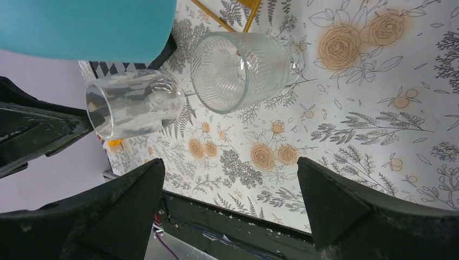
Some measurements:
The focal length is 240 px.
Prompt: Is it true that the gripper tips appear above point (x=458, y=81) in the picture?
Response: No.

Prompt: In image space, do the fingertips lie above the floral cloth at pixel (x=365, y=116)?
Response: No.

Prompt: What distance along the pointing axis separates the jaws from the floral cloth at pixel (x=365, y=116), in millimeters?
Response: About 82 mm along the axis.

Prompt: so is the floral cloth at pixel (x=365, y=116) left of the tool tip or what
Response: no

